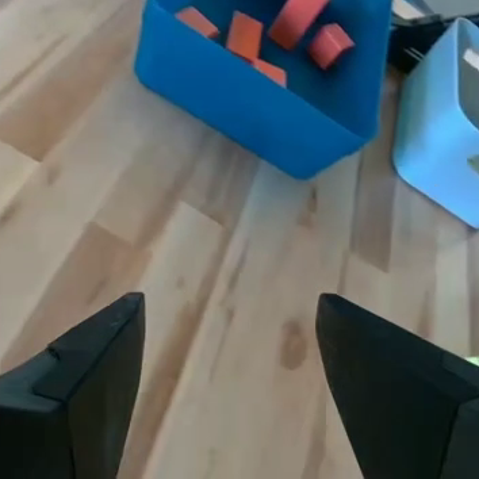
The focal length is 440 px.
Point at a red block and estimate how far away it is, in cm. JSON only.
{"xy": [329, 43], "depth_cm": 43.2}
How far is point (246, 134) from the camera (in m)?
0.337
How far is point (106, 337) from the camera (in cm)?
7.9
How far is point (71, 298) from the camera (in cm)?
23.9
